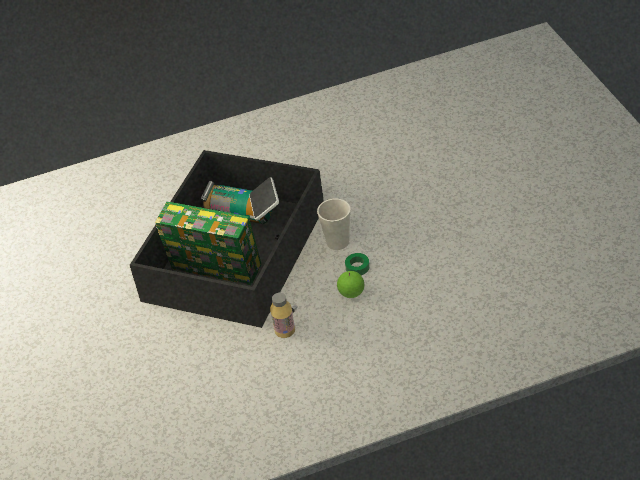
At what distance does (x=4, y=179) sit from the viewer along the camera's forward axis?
4.405 metres

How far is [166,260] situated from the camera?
2835 millimetres

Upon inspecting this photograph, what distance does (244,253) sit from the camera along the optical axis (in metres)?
2.685

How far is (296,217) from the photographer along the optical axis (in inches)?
108.42

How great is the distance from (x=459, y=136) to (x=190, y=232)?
781 millimetres

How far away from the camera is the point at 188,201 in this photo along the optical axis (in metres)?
2.891

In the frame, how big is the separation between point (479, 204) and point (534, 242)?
0.587ft

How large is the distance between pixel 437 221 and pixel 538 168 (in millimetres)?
300

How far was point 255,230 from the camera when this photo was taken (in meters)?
2.889

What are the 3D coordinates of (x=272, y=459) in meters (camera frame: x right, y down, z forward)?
(-0.094, 0.435, 2.416)

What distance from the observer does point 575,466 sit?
3.287m

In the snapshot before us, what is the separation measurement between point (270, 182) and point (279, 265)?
228mm

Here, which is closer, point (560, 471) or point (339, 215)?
point (339, 215)

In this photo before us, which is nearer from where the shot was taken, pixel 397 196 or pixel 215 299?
pixel 215 299

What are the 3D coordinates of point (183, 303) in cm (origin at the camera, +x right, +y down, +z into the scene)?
(-30.3, 14.1, 270.9)

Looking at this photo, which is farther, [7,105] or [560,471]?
[7,105]

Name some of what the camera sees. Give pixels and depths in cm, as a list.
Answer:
- bottle (282, 316): 259.3 cm
- phone (264, 198): 278.8 cm

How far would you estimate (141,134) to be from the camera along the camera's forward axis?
4510mm
